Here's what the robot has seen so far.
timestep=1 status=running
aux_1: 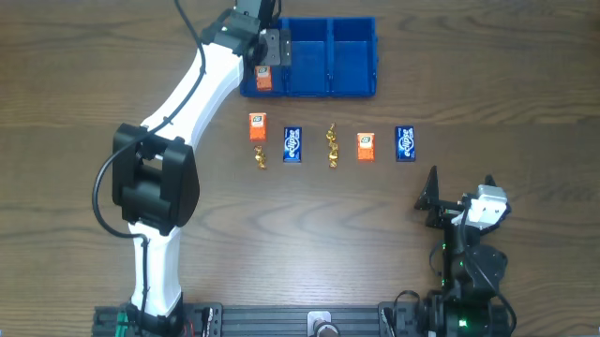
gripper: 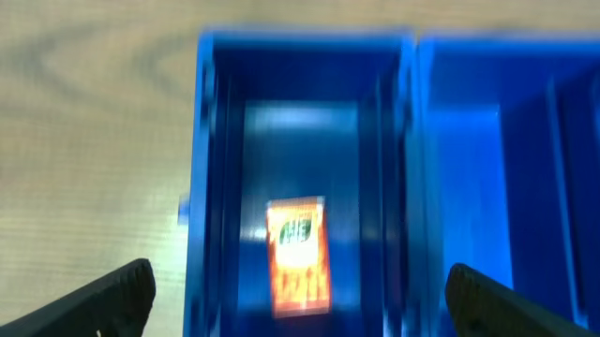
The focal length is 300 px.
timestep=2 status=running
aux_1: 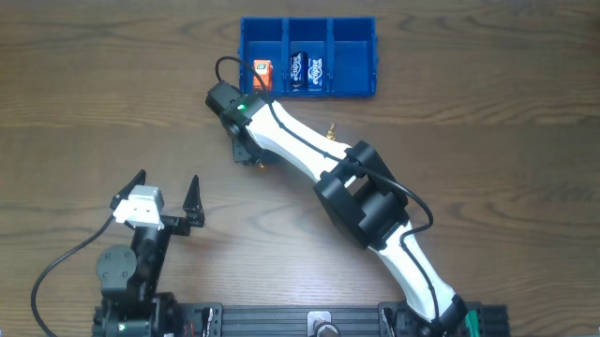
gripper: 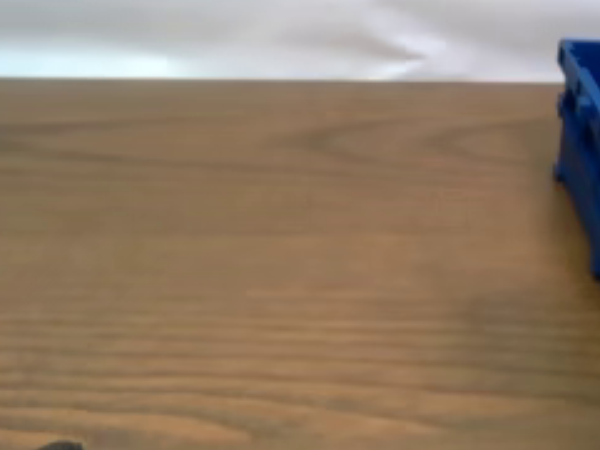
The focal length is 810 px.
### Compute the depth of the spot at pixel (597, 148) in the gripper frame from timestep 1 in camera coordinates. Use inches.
5.8 inches

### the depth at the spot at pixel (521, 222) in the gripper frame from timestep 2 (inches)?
17.6 inches

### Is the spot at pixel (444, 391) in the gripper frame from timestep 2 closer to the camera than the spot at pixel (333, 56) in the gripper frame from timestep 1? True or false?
False

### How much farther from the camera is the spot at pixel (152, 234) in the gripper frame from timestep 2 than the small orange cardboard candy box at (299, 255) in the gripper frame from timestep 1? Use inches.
12.0 inches

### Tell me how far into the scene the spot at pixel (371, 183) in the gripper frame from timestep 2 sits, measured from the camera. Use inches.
19.5 inches

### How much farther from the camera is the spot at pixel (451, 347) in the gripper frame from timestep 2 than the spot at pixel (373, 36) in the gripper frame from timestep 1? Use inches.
9.0 inches

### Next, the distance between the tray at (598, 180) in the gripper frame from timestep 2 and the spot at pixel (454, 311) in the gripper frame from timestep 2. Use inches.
3.9 inches

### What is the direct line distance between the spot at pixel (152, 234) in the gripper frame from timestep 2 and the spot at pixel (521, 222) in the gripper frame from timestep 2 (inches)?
8.0 inches

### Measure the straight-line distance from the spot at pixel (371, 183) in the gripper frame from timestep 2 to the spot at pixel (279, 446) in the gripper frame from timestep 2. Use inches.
8.2 inches

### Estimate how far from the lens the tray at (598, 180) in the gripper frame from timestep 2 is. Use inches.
15.4 inches

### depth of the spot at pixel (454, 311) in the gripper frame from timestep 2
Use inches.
15.3 inches

